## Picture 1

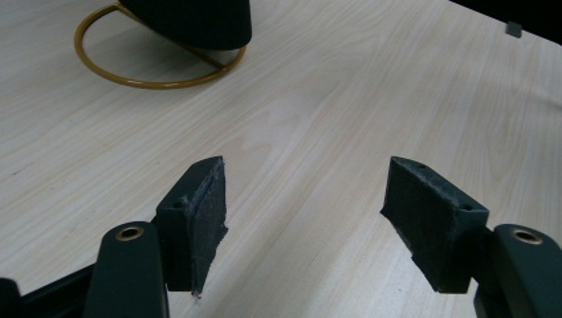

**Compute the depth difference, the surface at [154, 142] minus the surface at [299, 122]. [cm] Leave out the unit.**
-3.6

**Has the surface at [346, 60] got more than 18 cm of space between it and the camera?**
yes

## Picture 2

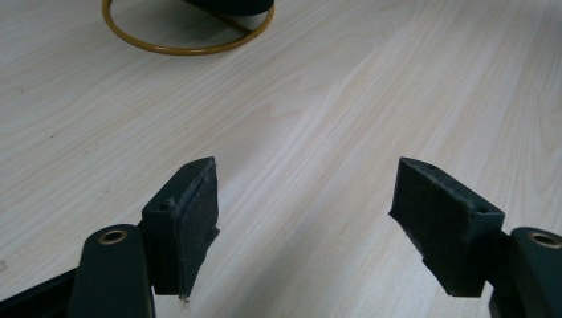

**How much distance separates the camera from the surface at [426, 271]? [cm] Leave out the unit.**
16.2

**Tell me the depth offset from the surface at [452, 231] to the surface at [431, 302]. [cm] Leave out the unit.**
7.8

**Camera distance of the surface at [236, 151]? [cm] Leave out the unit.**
19.5

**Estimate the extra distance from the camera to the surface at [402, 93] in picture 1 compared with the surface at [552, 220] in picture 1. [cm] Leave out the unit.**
7.2

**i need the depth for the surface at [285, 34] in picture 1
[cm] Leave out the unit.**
33.4

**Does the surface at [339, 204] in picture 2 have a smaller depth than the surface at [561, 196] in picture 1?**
yes

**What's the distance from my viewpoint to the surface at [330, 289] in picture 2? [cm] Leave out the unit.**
15.2

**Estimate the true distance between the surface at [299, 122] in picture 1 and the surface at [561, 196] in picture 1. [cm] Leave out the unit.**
23.0

